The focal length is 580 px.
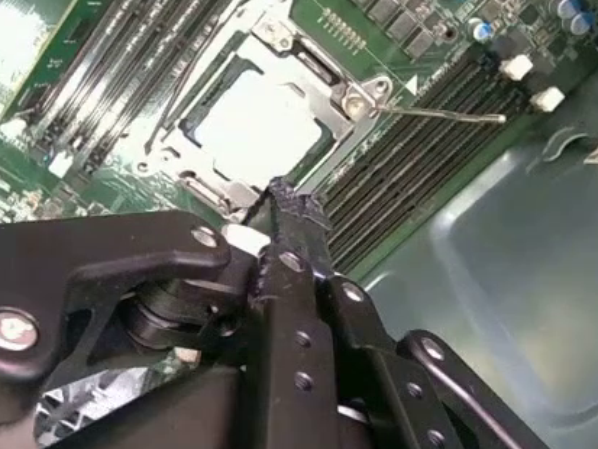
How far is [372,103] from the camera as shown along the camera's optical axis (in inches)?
9.67

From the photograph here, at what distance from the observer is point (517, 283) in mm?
219

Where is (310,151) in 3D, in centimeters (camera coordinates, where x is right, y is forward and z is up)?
(0.5, 25.1, 3.1)

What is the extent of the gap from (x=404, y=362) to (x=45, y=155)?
0.612 feet

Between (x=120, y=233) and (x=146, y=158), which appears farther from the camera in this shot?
(x=146, y=158)

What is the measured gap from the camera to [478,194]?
269 millimetres

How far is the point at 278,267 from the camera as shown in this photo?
0.12 m

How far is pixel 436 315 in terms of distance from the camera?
0.24m

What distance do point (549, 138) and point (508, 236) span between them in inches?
1.90

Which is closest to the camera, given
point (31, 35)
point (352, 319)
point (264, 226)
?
point (352, 319)

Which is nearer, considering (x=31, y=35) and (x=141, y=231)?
(x=141, y=231)

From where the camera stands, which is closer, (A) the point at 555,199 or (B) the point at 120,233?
(B) the point at 120,233

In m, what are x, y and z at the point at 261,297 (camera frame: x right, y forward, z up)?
(-0.007, 0.104, -0.013)

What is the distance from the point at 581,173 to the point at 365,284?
0.11 meters

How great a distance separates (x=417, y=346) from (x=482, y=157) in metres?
0.17

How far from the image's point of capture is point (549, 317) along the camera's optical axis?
198 mm

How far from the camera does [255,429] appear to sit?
6.9cm

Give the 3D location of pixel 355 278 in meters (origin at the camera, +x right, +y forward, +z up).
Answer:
(0.028, 0.290, -0.027)

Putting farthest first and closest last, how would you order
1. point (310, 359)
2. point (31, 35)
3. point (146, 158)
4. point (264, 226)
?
point (146, 158) > point (31, 35) > point (264, 226) > point (310, 359)

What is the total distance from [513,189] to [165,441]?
0.718 feet

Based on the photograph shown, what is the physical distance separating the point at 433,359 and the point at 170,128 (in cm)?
16.7

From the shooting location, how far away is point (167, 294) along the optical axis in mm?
103

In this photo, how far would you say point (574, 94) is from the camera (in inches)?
10.05
